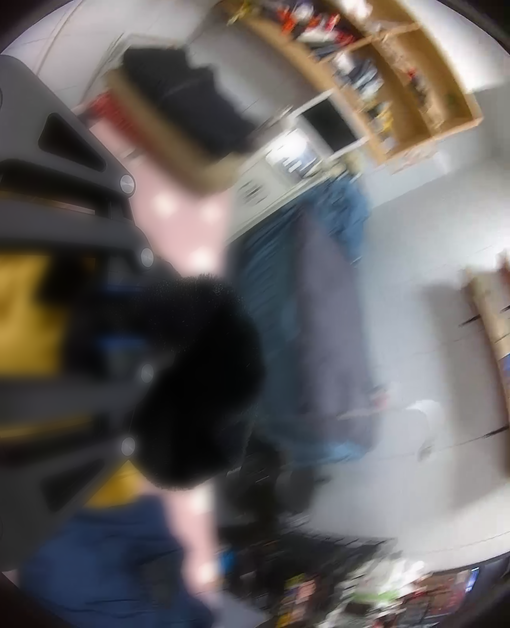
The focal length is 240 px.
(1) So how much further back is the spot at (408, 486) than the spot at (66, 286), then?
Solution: 48.4 cm
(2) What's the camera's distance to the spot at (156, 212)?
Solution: 55.4 cm
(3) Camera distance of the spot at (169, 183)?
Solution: 61.8 cm
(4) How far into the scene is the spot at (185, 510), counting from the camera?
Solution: 33.1 cm
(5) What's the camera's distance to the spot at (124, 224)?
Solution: 6.7 cm
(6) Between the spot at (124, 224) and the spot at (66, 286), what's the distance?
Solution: 35.3 cm
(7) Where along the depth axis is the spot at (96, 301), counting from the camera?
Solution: 8.1 cm
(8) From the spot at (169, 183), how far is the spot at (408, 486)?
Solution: 163.8 cm
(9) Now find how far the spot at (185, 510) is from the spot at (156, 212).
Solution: 68.5 cm
